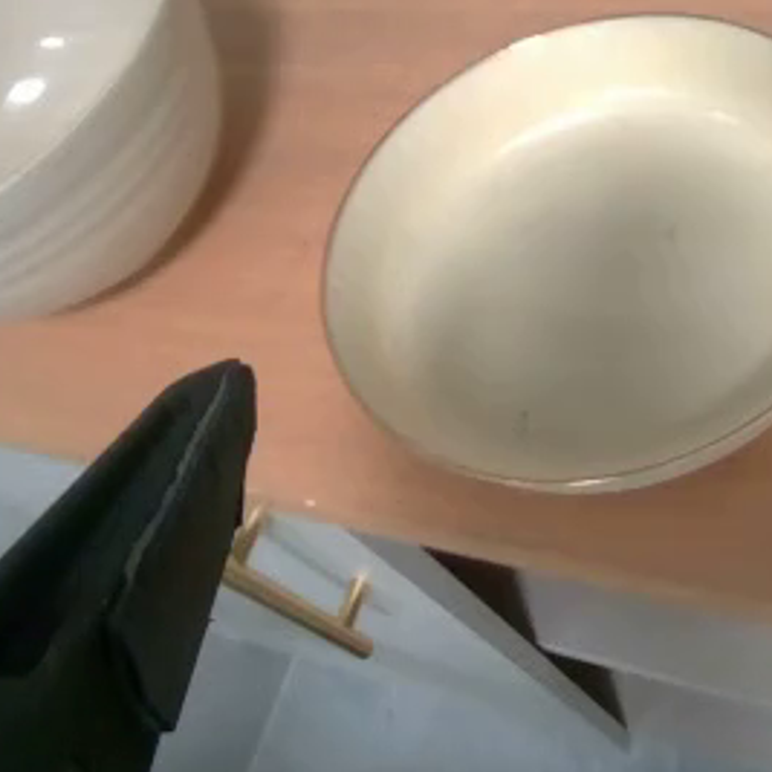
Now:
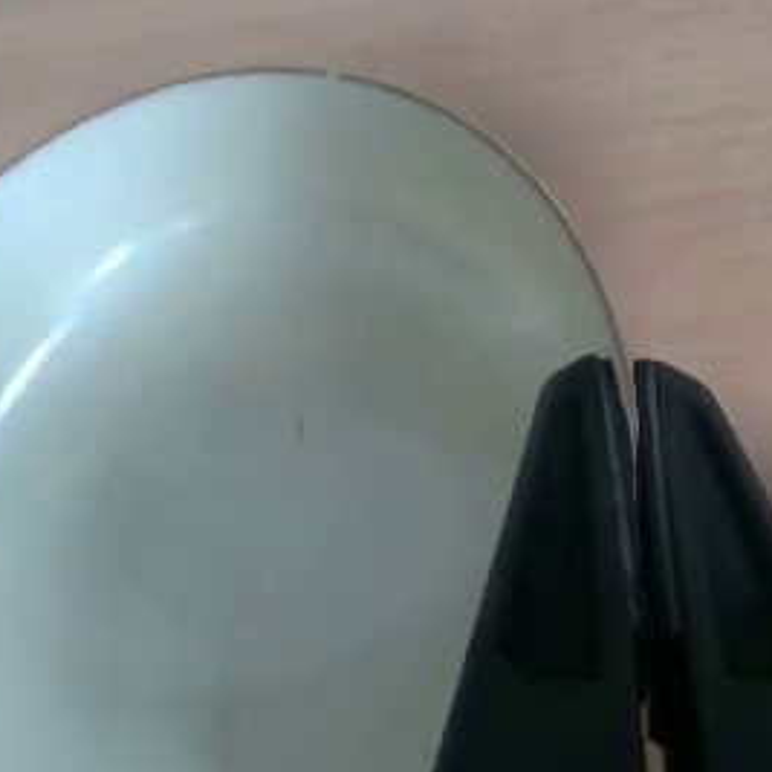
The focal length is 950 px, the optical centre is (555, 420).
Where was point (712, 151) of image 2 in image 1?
out of view
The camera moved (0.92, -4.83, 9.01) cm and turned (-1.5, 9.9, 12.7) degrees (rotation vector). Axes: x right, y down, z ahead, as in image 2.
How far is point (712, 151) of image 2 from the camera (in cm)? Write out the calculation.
In image 1: out of view, so can't triangulate
Depth by eye ≈ 21.3 cm
